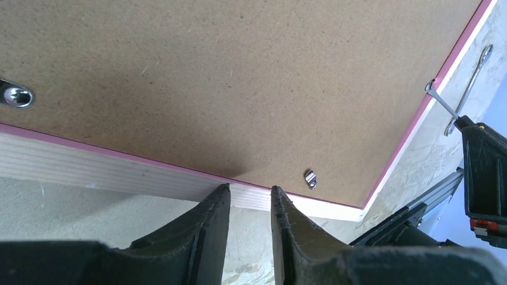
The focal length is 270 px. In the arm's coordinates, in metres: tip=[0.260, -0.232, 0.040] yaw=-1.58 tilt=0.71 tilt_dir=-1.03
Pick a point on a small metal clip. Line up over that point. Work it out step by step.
Small metal clip: at (10, 94)
Where the gripper would land: (232, 175)
Offset right in the image ≈ -0.081 m
Offset up in the image ≈ 0.064 m
Image right, in the arm's axes = (cos(yaw), sin(yaw)) = (cos(-1.58), sin(-1.58)) = (-0.009, -1.000)
Image up, in the arm's axes = (-sin(yaw), cos(yaw)) = (1.000, -0.009)
Move = offset right × image right + offset up × image up = -0.081 × (-0.009, -1.000) + 0.064 × (1.000, -0.009) = (0.065, 0.080) m
New position = tip + move = (0.260, -0.232) + (0.065, 0.080) = (0.325, -0.152) m
Distance to move = √(0.065² + 0.080²) = 0.103 m
Lined up before moving (within 0.02 m)? 0.103 ≥ 0.02, so no
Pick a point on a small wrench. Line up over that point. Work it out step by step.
Small wrench: at (487, 51)
Where the gripper would land: (232, 175)
Offset right in the image ≈ 0.410 m
Offset up in the image ≈ 0.035 m
Image right, in the arm's axes = (cos(yaw), sin(yaw)) = (cos(-1.58), sin(-1.58)) = (-0.009, -1.000)
Image up, in the arm's axes = (-sin(yaw), cos(yaw)) = (1.000, -0.009)
Move = offset right × image right + offset up × image up = 0.410 × (-0.009, -1.000) + 0.035 × (1.000, -0.009) = (0.031, -0.410) m
New position = tip + move = (0.260, -0.232) + (0.031, -0.410) = (0.291, -0.642) m
Distance to move = √(0.031² + (-0.410)²) = 0.411 m
Lined up before moving (within 0.02 m)? 0.411 ≥ 0.02, so no
